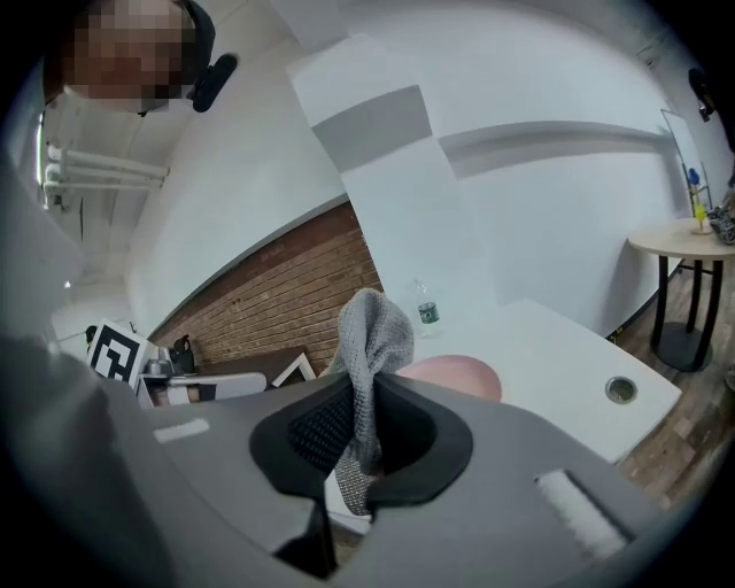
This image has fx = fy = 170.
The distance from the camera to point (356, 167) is 61.6 centimeters.
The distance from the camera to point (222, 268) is 92.6 centimeters.
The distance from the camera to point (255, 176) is 75.9 centimeters.
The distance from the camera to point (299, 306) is 100.6 centimeters.
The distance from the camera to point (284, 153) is 70.7 centimeters.
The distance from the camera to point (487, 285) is 58.8 centimeters.
